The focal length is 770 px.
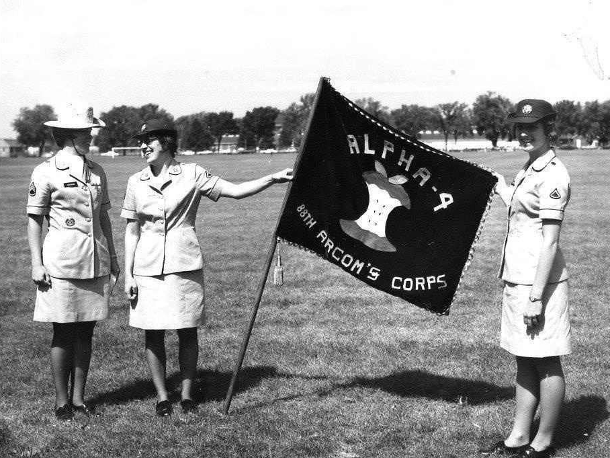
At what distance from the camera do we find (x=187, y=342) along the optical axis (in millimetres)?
5822

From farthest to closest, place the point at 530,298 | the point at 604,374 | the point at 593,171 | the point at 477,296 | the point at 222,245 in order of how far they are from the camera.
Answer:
the point at 593,171 → the point at 222,245 → the point at 477,296 → the point at 604,374 → the point at 530,298

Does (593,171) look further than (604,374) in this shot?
Yes

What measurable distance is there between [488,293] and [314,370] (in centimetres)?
390

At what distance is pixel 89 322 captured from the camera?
5834mm

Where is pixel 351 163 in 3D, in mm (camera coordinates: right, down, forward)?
(340, -479, 5635)

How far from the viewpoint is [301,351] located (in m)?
7.59

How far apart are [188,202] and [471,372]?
9.71ft

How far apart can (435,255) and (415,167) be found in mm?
649

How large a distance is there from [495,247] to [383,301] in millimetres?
5228

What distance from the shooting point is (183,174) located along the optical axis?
5720 mm

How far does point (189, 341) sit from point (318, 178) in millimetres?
1558

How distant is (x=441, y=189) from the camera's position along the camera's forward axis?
18.3ft

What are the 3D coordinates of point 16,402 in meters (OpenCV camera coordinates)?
(-2.33, 1.40, 6.27)

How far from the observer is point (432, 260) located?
5608 mm

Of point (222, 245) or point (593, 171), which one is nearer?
point (222, 245)

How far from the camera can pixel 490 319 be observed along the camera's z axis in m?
8.73

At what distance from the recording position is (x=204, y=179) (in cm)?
574

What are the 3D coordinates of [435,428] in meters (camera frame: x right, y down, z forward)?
(0.93, 1.43, 5.53)

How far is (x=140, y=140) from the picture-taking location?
568 centimetres

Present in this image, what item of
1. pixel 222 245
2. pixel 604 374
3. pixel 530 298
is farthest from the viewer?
pixel 222 245

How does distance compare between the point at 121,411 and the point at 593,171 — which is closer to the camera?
the point at 121,411

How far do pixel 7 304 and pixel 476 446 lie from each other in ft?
23.2
